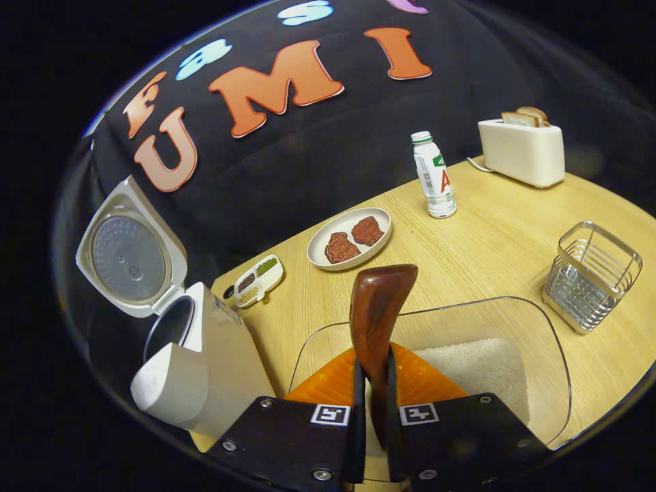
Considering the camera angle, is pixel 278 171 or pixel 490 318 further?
pixel 278 171

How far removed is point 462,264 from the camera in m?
0.290

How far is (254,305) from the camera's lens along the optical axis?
50.3cm

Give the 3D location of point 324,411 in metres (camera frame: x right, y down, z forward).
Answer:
(-0.006, 0.074, 0.063)

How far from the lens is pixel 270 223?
2.372 feet

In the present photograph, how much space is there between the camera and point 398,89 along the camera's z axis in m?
0.471

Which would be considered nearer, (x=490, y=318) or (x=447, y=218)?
(x=490, y=318)

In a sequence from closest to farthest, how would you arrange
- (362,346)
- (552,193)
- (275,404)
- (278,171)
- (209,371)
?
(275,404)
(362,346)
(209,371)
(552,193)
(278,171)

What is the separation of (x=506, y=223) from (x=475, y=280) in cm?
16.0

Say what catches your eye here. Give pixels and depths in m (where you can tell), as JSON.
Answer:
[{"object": "white bottle", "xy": [434, 177], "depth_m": 0.346}, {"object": "rice cooker", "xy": [207, 362]}, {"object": "wire chopstick holder", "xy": [589, 273]}, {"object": "wooden table", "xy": [501, 239], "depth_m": 0.279}, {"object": "dark wooden spoon", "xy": [376, 311], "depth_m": 0.090}, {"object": "clear glass dish", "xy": [551, 349]}]

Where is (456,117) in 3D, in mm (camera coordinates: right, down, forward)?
(393, -497, 509)

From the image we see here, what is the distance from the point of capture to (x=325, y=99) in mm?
496

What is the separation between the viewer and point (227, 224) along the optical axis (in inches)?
27.59

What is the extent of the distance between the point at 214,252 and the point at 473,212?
0.828m

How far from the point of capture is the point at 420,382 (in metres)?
0.082

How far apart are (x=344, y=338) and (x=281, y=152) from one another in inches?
22.69

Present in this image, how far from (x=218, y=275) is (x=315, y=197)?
0.526 m

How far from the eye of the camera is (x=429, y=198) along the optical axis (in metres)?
0.388
